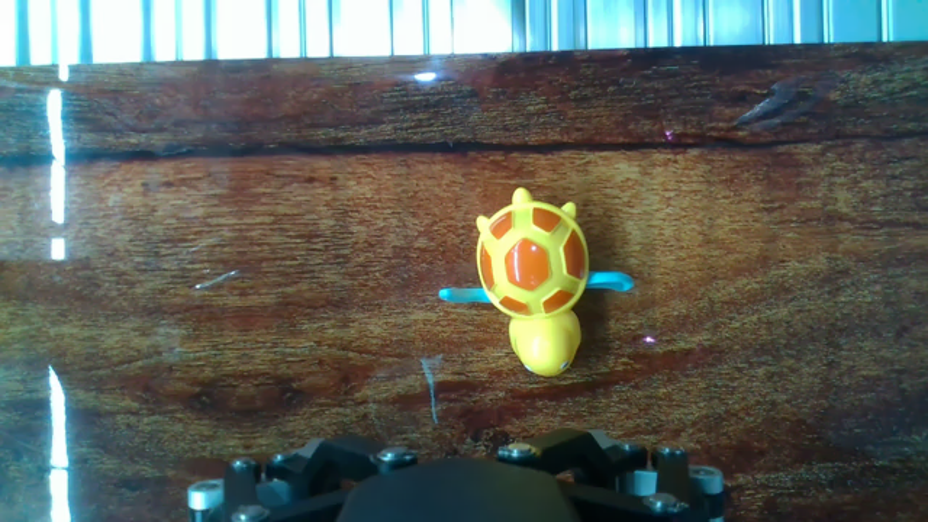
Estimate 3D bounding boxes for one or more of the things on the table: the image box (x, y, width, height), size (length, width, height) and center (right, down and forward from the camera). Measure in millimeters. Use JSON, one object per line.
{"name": "yellow turtle toy", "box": [439, 188, 195, 189], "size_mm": [93, 88, 54], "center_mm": [44, 11, 396]}

